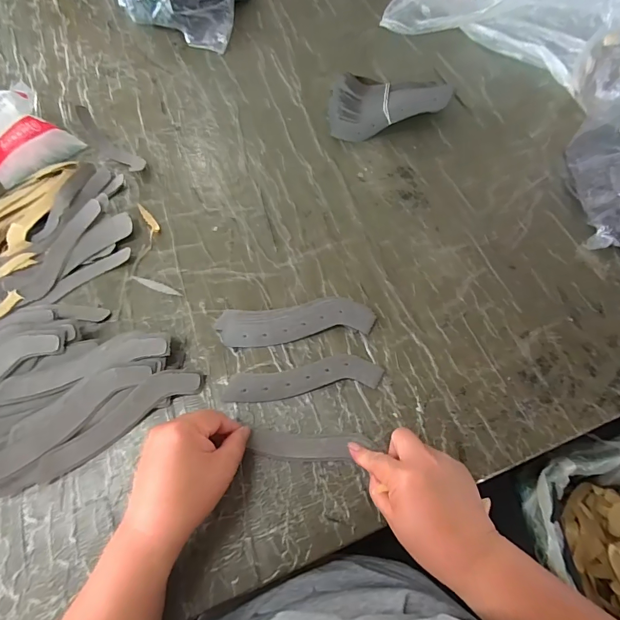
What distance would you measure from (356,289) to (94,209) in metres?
0.339

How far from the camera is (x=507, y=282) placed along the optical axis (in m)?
0.466

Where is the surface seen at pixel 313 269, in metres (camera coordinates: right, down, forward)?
(0.004, -0.050, 0.470)

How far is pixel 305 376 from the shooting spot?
0.404 meters

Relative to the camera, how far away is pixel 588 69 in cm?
54.9

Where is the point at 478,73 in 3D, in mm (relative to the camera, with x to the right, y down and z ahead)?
(282, -396, 637)

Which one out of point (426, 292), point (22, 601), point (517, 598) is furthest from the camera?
point (426, 292)

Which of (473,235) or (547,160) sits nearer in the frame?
(473,235)

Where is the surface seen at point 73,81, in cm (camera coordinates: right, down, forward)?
(-37.1, -35.9, 59.7)

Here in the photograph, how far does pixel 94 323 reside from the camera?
43.4 centimetres

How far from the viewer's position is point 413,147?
559mm

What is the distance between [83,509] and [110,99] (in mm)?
564

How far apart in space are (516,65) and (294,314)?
1.913 ft

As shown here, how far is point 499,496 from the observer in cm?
46.7

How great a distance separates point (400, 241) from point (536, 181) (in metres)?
0.225

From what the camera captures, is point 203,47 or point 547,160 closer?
point 547,160

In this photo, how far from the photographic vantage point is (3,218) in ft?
1.505

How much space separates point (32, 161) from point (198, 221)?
0.242m

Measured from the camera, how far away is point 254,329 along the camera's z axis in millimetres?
422

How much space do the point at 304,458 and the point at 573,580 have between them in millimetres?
331

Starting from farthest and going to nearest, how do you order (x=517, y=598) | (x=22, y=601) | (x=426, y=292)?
(x=426, y=292) → (x=22, y=601) → (x=517, y=598)

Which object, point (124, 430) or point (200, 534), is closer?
point (200, 534)

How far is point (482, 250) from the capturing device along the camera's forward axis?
485 millimetres
